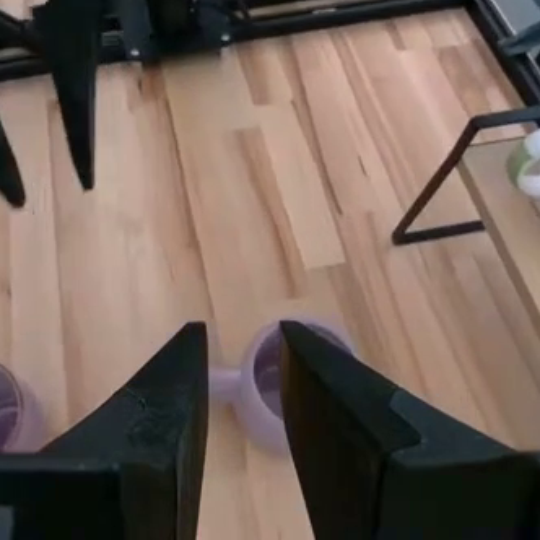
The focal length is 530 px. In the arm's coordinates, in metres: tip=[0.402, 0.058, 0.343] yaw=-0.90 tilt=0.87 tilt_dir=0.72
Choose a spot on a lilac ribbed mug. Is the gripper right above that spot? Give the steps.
Lilac ribbed mug: at (257, 387)
Spot straight below the gripper: (236, 490)
Offset right in the image ~ 0.016 m
Offset up in the image ~ 0.057 m
Image right, in the arm's axes = (cos(yaw), sin(yaw)) = (cos(-0.90), sin(-0.90)) = (0.622, -0.783)
Image up, in the arm's axes = (-sin(yaw), cos(yaw)) = (0.783, 0.622)
Move = offset right * image right + offset up * image up = 0.016 * (0.622, -0.783) + 0.057 * (0.783, 0.622) = (0.055, 0.023) m
Goal = tip + move = (0.402, 0.058) + (0.055, 0.023) = (0.457, 0.081) m
Length of the move = sqrt(0.055**2 + 0.023**2) = 0.060 m
Lined up (within 0.02 m)? 0.060 >= 0.02, so no
